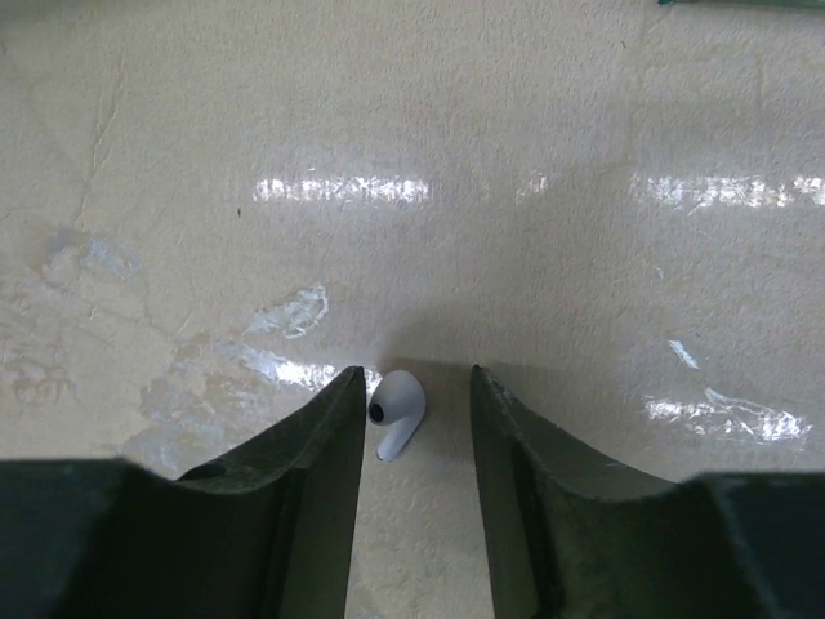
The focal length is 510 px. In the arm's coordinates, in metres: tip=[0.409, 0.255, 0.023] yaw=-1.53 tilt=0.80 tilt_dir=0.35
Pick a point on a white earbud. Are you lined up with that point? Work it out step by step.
White earbud: at (398, 409)
Spot straight below the gripper: (425, 372)
Error right in the image: about -0.005 m
Error up in the image: about -0.009 m
Image right, in the arm's axes = (cos(yaw), sin(yaw)) = (cos(-1.53), sin(-1.53)) = (0.041, -0.999)
Image up, in the arm's axes = (-sin(yaw), cos(yaw)) = (0.999, 0.041)
Move = error right * image right + error up * image up = -0.005 * (0.041, -0.999) + (-0.009) * (0.999, 0.041) = (-0.009, 0.005) m
New position = tip + move = (0.409, 0.255) + (-0.009, 0.005) = (0.400, 0.260) m
Distance to move = sqrt((-0.009)^2 + 0.005^2) = 0.010 m
Lined up (within 0.02 m)? 0.010 < 0.02, so yes
